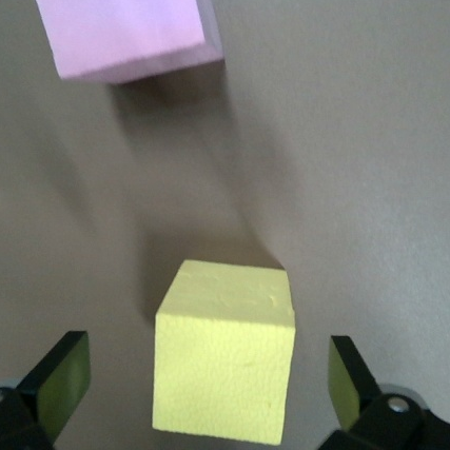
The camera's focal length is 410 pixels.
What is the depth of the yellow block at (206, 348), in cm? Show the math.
Actual span ≈ 5.8 cm
Opposite edges: (155, 342), (291, 359)
Span in the image = √((291 − 155)² + (359 − 342)²) = 137 px
Depth = focal length × actual span ÷ span in the image = 410 × 5.8 ÷ 137 = 17.4 cm
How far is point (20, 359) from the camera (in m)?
0.26
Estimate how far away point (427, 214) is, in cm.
21.4
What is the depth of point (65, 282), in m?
0.24
